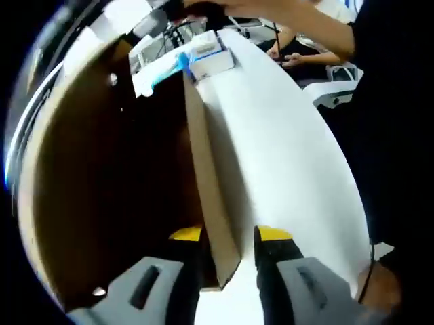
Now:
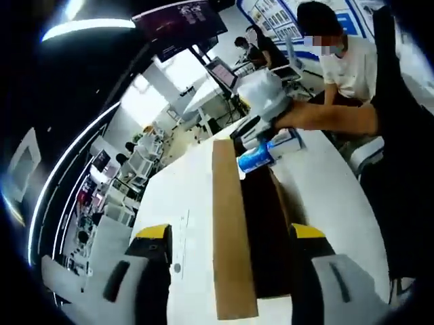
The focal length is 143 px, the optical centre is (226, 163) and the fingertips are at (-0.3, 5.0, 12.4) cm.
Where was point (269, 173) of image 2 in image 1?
[183, 85]
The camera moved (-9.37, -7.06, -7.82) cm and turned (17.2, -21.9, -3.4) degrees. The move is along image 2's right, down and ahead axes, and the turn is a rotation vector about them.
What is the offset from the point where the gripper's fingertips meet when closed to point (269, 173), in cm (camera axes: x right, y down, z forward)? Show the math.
In image 1: (183, 85)
Lens distortion: too large to triangulate
Depth ≈ 31.9 cm
Right of the camera ≈ 9.8 cm
Down from the camera ≈ 2.3 cm
Offset = (right, down, depth) - fingertips = (9.8, 2.3, 31.9) - (-0.3, 5.0, 12.4) = (10.1, -2.7, 19.5) cm
If I closed now, would that point be between the fingertips? no
